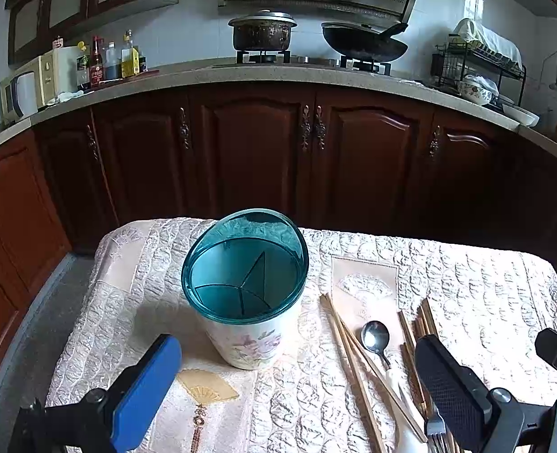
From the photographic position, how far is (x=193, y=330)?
318mm

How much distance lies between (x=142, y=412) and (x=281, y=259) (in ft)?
0.73

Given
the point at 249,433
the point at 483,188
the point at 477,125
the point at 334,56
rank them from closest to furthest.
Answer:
the point at 249,433
the point at 477,125
the point at 483,188
the point at 334,56

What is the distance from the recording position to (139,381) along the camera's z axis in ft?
0.24

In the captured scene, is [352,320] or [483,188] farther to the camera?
[483,188]

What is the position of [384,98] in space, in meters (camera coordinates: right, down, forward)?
(0.322, -0.410, 0.757)

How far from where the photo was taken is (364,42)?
78.5 cm

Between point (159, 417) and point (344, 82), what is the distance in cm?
87.0

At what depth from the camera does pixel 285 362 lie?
11.55 inches

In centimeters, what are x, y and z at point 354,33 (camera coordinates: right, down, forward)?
(24.9, -69.1, 77.1)

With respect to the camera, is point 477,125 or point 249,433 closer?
point 249,433

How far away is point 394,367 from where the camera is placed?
27.9cm

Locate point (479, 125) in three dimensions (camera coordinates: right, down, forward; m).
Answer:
(0.703, -0.388, 0.750)

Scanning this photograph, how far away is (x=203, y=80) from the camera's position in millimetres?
743

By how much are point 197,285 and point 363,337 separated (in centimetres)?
20.9

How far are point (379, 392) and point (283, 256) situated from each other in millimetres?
189

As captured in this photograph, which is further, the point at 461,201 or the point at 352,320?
the point at 461,201

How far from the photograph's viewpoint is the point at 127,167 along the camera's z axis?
92.3 centimetres

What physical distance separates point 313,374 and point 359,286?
0.15 meters

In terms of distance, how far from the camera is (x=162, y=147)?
0.88 m

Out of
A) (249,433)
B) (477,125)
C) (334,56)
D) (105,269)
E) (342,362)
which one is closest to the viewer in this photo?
(249,433)

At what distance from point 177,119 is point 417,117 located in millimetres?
786

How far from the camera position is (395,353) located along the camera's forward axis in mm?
296
